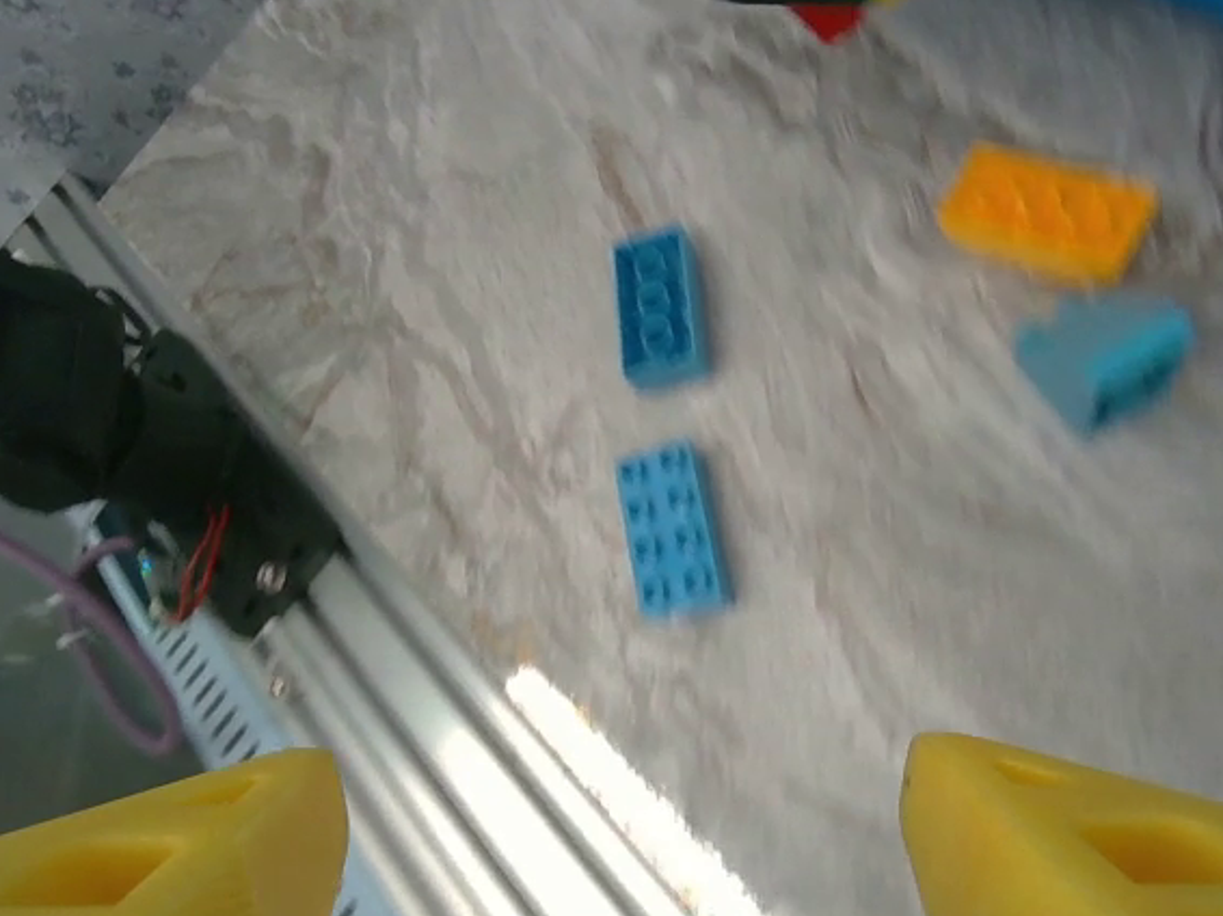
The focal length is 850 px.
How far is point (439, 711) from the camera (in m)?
0.351
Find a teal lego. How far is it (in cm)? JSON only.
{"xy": [1105, 359], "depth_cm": 24.6}
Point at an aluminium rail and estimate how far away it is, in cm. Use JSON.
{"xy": [461, 763], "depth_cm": 33.9}
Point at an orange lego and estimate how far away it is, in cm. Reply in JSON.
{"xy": [1046, 210], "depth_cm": 29.4}
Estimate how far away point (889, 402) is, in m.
0.317
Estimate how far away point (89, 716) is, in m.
0.430
